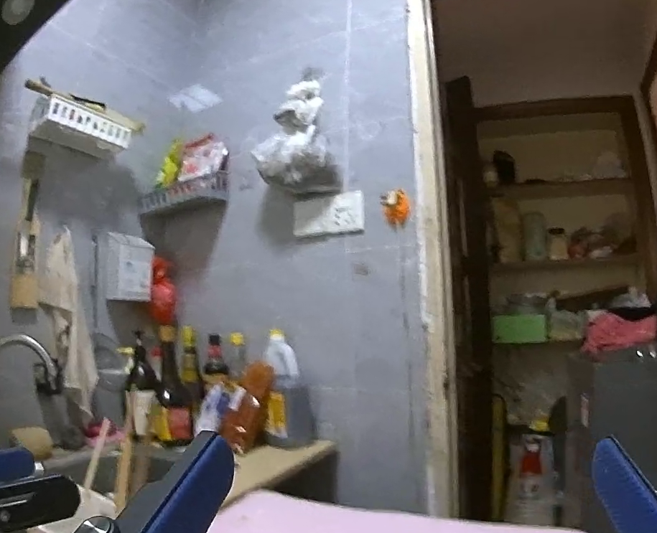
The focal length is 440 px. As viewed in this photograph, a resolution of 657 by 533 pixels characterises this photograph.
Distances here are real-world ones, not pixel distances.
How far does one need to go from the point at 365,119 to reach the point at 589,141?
155.2cm

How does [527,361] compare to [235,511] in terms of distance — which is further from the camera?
[527,361]

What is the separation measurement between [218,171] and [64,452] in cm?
77.5

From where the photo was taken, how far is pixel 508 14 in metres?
1.686

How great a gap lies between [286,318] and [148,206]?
1.667 ft

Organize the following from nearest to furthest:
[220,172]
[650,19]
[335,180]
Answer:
[335,180], [220,172], [650,19]

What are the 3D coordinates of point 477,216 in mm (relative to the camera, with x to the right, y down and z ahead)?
(662, -234, 1900)

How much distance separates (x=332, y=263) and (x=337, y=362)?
21.7 cm

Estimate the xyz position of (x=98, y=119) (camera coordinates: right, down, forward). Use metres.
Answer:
(-0.547, -0.347, 0.895)

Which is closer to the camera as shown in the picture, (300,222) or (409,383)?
(409,383)

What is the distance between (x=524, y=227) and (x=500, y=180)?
0.267m

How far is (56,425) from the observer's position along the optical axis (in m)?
0.835

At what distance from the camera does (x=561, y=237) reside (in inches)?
75.33

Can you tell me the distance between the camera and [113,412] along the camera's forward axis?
973mm

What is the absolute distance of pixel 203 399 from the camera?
3.257 feet

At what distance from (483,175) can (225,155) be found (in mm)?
1405

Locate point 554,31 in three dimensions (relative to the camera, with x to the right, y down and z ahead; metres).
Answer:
(1.022, -1.176, 1.717)

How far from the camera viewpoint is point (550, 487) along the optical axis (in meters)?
1.454

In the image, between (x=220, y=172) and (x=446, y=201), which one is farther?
(x=220, y=172)

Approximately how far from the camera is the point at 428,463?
32.87 inches

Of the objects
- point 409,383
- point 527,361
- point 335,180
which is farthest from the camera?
point 527,361

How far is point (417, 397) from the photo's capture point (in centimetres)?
86.1

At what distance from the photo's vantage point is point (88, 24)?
95.6 centimetres
